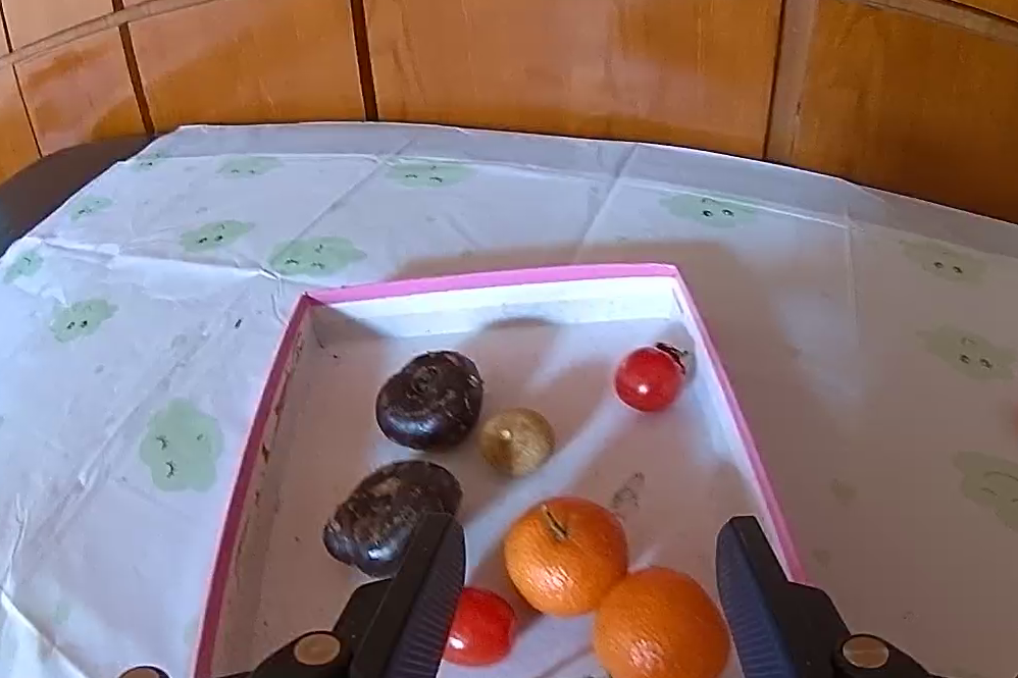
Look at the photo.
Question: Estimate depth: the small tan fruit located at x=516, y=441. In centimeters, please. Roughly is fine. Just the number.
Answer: 23

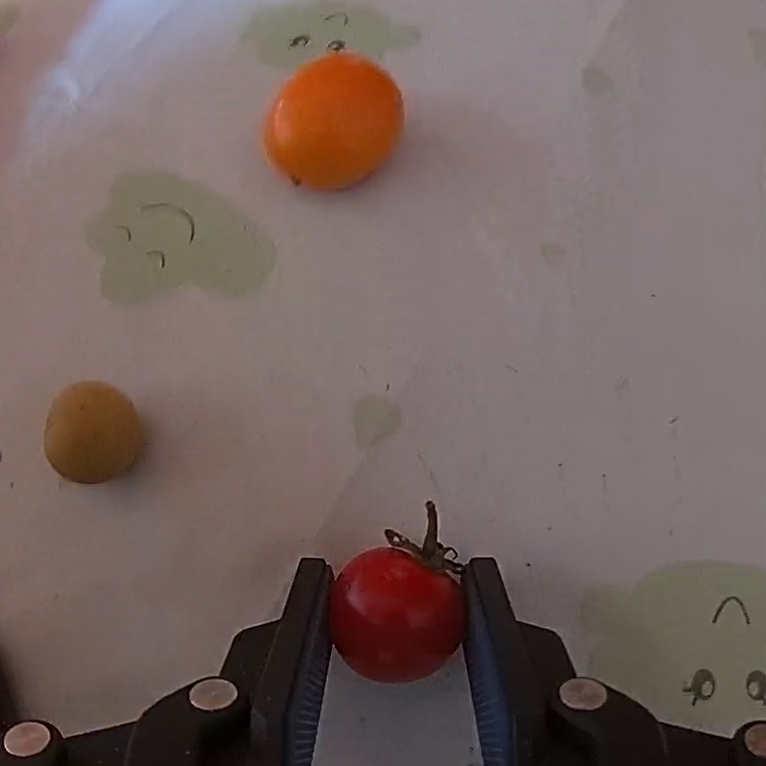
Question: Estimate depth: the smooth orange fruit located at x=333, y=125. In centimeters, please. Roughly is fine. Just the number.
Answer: 14

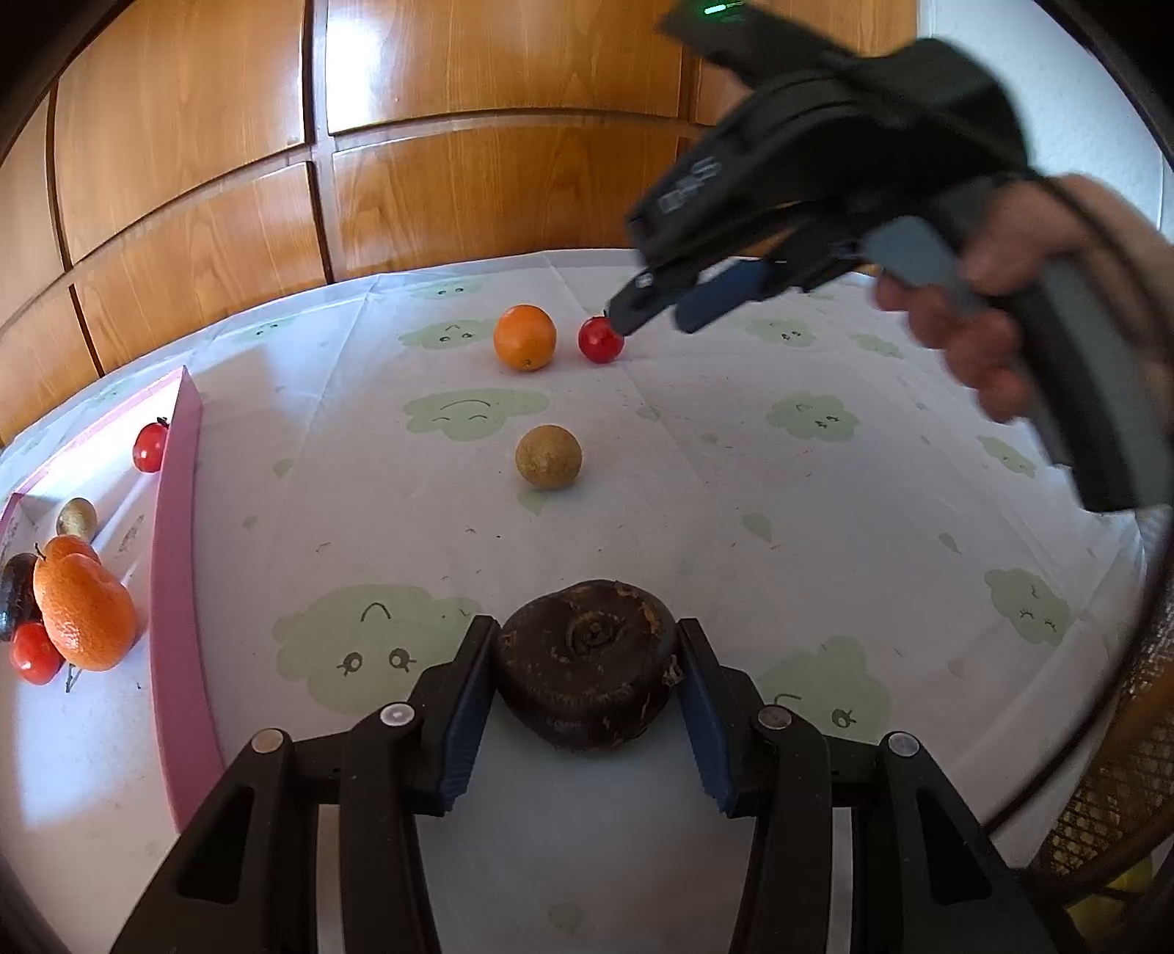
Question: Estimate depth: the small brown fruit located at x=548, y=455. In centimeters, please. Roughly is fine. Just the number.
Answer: 16

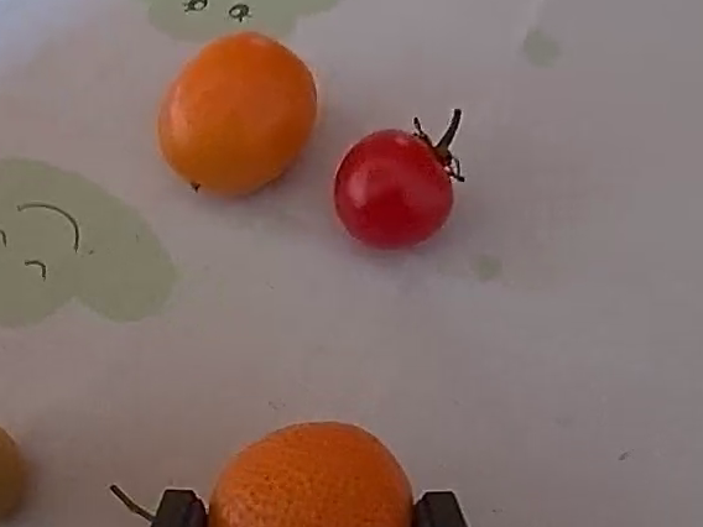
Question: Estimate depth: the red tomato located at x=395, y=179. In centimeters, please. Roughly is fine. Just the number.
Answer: 16

